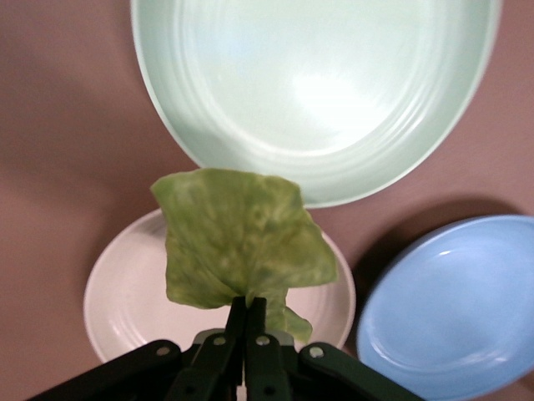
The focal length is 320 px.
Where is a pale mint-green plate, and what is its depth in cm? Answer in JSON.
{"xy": [330, 96], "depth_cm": 20.3}
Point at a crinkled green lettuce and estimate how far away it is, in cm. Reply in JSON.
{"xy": [244, 237], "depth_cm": 14.7}
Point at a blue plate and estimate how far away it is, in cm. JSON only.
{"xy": [445, 329], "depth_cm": 29.2}
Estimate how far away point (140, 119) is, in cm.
20.1
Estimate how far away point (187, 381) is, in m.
0.092
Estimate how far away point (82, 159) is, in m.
0.206
